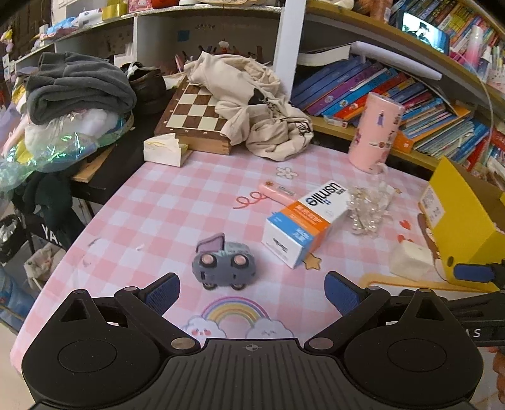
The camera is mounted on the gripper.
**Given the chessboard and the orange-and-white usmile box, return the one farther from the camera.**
The chessboard sits farther back.

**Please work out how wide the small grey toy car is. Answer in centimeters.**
Just about 6.0 centimetres.

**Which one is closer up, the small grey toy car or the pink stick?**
The small grey toy car is nearer.

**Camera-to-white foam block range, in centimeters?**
Somewhere near 24.3 centimetres.

